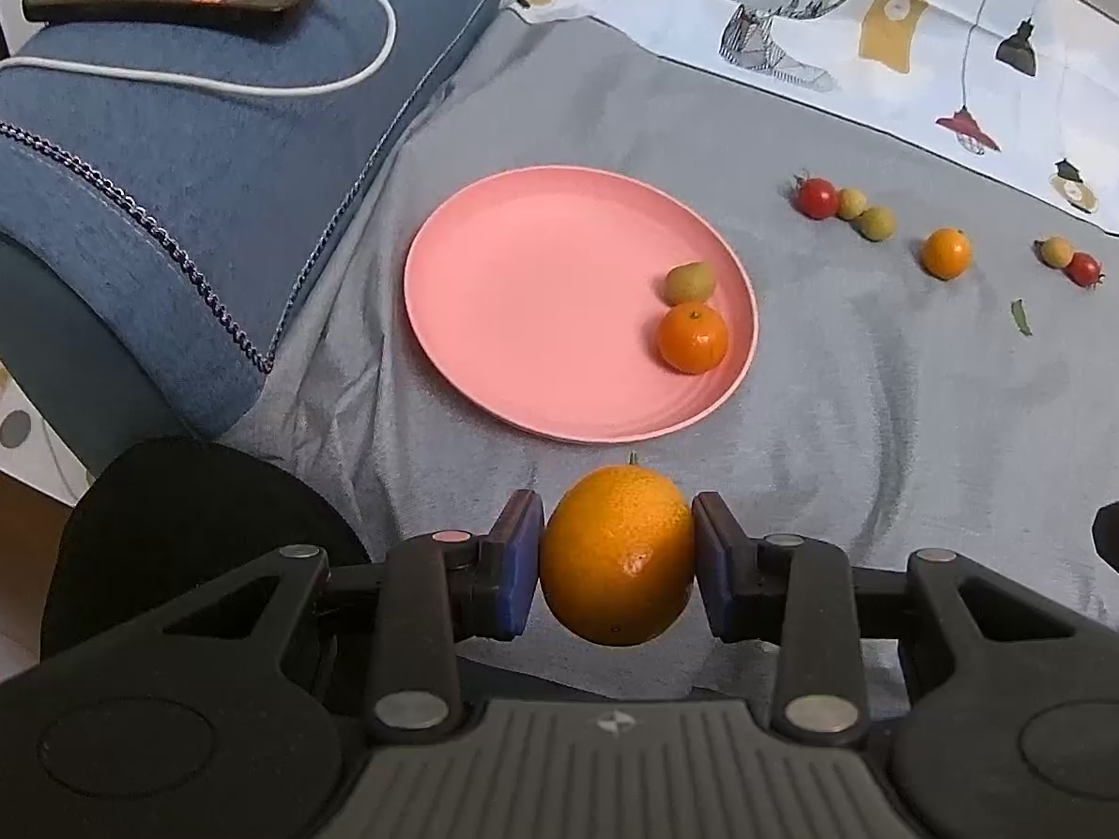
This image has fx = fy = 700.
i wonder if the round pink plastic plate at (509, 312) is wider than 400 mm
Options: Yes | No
No
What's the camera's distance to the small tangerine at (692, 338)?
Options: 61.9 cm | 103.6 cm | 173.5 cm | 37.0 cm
37.0 cm
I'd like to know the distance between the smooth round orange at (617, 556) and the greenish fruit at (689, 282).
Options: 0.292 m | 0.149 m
0.292 m
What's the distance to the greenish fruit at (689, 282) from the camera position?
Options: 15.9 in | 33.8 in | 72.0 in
15.9 in
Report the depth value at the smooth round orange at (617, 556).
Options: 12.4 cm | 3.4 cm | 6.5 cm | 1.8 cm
12.4 cm
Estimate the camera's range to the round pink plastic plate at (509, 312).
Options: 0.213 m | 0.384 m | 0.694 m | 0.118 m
0.384 m
